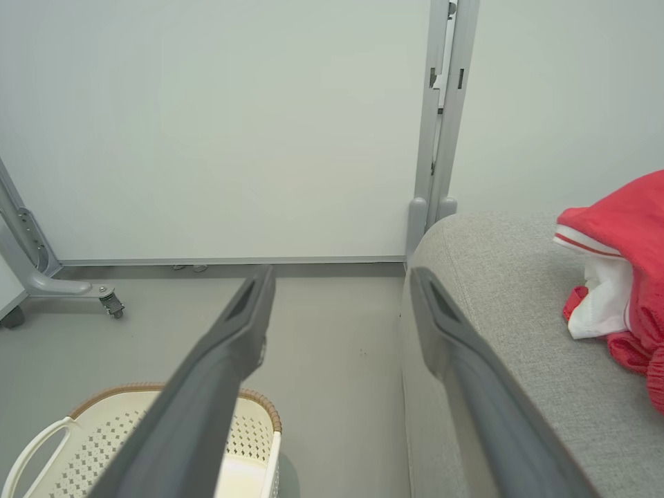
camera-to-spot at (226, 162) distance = 29.1 inches
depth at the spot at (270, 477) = 14.0 inches
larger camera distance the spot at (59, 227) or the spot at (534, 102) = The spot at (59, 227)
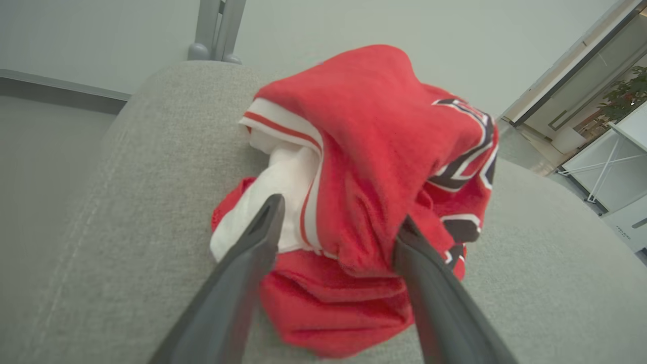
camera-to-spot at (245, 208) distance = 4.6 inches
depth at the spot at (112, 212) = 5.3 inches
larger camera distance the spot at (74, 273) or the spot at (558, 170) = The spot at (558, 170)
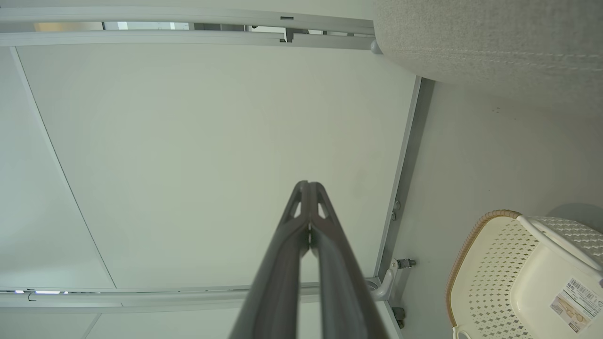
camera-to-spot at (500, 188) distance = 20.3 inches
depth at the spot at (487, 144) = 21.4 inches
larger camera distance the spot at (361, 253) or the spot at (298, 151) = The spot at (361, 253)
